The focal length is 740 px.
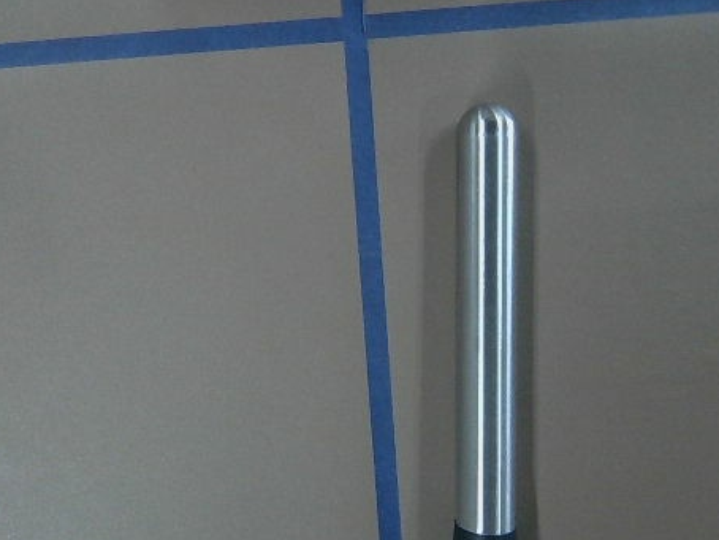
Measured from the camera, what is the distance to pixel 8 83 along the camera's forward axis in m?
0.29

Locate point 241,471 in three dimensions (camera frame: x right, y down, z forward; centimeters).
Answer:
(-5.2, 8.8, 32.4)

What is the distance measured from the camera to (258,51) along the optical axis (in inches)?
11.78

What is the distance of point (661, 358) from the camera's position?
12.91 inches

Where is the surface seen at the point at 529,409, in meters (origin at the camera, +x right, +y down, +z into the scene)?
(0.074, 0.061, 0.327)

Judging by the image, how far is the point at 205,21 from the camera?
0.971 ft

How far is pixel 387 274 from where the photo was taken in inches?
12.42

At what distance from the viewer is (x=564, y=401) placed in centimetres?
32.8

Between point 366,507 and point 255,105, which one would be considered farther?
point 366,507

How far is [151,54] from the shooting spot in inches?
11.67

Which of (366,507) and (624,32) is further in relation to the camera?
(366,507)

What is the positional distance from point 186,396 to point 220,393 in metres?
0.01

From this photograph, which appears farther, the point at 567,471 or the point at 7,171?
the point at 567,471

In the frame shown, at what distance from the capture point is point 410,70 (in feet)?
1.00

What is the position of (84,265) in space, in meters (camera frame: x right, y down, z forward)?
(-0.117, -0.002, 0.307)

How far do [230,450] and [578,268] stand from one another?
170 millimetres

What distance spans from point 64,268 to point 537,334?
0.671 ft

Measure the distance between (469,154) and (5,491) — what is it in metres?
0.25

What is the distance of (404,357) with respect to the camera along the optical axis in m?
0.32

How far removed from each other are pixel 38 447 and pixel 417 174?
0.664ft

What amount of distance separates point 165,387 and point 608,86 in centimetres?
22.6
